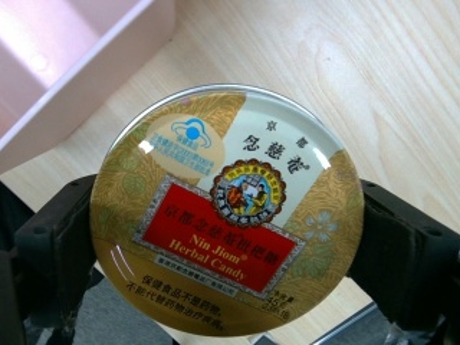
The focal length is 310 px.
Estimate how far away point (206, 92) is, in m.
0.064
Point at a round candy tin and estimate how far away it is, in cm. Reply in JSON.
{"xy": [226, 212], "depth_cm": 6.9}
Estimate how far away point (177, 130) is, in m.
0.065
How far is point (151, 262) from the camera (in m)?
0.074
